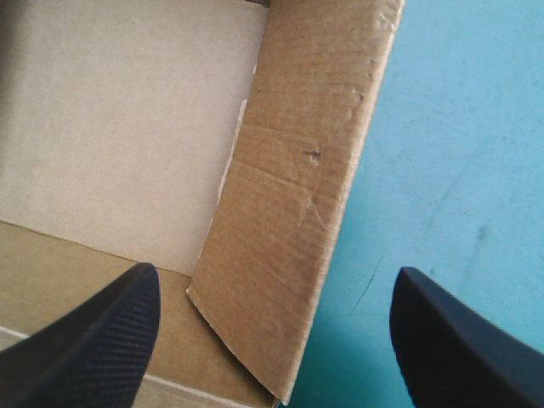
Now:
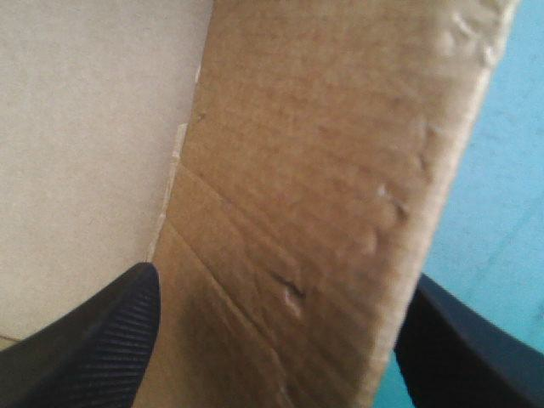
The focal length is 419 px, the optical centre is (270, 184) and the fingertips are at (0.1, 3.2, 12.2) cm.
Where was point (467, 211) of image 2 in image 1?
[427, 163]
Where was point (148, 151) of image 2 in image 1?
[215, 124]
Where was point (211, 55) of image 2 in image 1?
[264, 56]
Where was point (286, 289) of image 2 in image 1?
[310, 155]
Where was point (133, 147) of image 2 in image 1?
[206, 122]
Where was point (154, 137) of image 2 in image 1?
[219, 115]
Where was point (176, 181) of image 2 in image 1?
[240, 134]
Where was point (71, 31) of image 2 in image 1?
[170, 48]
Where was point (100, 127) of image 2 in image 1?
[185, 109]
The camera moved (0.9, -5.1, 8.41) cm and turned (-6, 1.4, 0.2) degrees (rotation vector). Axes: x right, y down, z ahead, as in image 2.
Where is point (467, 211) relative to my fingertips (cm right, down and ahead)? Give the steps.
In image 1: (427, 163)
Lens distortion: small
Without the rotation = (427, 163) rotated by (6, -1.4, -0.2) degrees = (417, 118)
Disparity in y = 118 - 211 = -93 px
Pixels from centre = 118 - 184 = -66 px
Depth = (focal length · move down - pixels from centre · move ahead) / disparity = (419 · (-5.1) - (-66) · 8.41) / (-93) = (-2136.9 - (-555.06)) / (-93) = -1581.84 / (-93) = 17.0 cm
Right of the camera = (x - centre x) · depth / focal length = (467 - 270) · 17.0 / 419 = 8.0 cm
Down from the camera = (y - centre y) · depth / focal length = (211 - 184) · 17.0 / 419 = 1.1 cm
Offset = (right, down, depth) - fingertips = (8.0, 1.1, 17.0) - (0.1, 3.2, 12.2) = (7.9, -2.1, 4.8) cm
Would closing now pinch that exact spot? no
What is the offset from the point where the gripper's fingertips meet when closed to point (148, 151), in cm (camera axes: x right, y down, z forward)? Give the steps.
In image 1: (215, 124)
Lens distortion: small
Without the rotation = (215, 124) rotated by (6, -1.4, -0.2) degrees = (203, 78)
Disparity in y = 78 - 151 = -73 px
Pixels from centre = 78 - 184 = -106 px
Depth = (focal length · move down - pixels from centre · move ahead) / disparity = (419 · (-5.1) - (-106) · 8.41) / (-73) = (-2136.9 - (-891.46)) / (-73) = -1245.44 / (-73) = 17.1 cm
Right of the camera = (x - centre x) · depth / focal length = (148 - 270) · 17.1 / 419 = -5.0 cm
Down from the camera = (y - centre y) · depth / focal length = (151 - 184) · 17.1 / 419 = -1.3 cm
Offset = (right, down, depth) - fingertips = (-5.0, -1.3, 17.1) - (0.1, 3.2, 12.2) = (-5.1, -4.5, 4.9) cm
Would closing now pinch that exact spot? no
